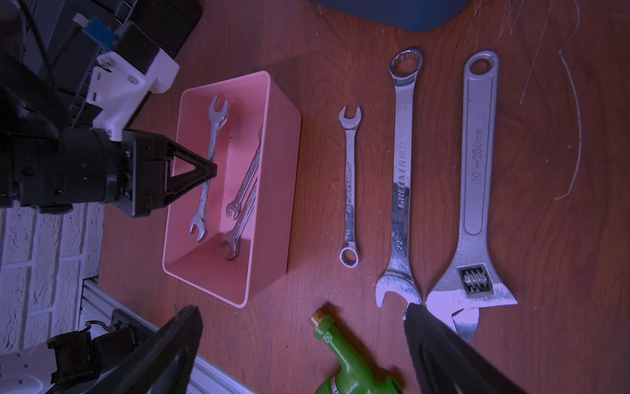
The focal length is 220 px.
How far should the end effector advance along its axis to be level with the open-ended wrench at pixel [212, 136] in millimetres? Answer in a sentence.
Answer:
Along where the gripper points, the separation between its tips and the open-ended wrench at pixel [212, 136] is 239 mm.
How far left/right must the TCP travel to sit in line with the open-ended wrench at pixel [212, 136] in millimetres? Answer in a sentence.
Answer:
The off-center distance of the open-ended wrench at pixel [212, 136] from the gripper centerline is 131 mm to the left.
